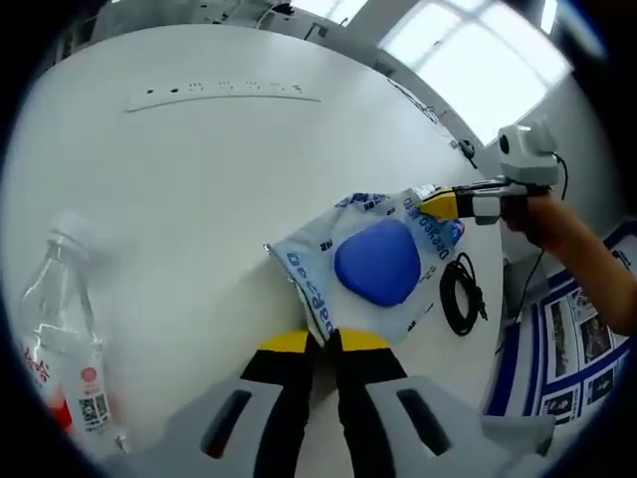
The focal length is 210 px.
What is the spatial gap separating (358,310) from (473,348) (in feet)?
0.78

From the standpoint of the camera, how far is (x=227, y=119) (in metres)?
0.17

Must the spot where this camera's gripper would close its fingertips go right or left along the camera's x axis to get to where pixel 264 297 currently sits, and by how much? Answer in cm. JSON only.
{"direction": "left", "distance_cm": 3.5}

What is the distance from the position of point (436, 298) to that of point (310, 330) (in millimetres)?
174

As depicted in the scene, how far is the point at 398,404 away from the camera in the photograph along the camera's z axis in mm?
48

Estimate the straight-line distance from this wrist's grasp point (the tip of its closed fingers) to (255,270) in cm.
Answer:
5.1

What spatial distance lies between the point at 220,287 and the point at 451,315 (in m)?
0.24

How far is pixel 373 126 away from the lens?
35.4cm

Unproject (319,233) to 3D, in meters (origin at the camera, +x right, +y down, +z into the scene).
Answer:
(-0.003, -0.003, 0.156)

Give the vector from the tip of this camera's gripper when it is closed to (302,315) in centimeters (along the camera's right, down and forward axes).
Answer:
(-1.2, 0.1, 0.7)

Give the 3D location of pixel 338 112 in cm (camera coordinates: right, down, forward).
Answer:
(2.4, -21.0, 30.8)

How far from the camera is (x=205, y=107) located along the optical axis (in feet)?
0.55

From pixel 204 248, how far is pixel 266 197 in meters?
0.06

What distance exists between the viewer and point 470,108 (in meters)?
1.45

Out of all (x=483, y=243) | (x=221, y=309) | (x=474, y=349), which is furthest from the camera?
(x=483, y=243)

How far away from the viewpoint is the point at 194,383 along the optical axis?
7.7cm

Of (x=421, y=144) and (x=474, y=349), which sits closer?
(x=474, y=349)

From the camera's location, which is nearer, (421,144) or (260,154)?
(260,154)

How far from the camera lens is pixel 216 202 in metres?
0.13

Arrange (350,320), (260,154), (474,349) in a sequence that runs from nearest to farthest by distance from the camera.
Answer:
(350,320) < (260,154) < (474,349)

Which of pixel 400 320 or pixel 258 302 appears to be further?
pixel 400 320

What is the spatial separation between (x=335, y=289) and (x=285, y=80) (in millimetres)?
343

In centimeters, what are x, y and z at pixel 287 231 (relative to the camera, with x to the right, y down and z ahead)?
(-2.8, -0.4, 15.5)

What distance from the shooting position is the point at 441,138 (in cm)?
80.4

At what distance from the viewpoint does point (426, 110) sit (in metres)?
1.17

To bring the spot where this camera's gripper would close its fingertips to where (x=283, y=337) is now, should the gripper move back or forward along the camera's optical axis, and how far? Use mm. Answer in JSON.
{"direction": "back", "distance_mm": 27}
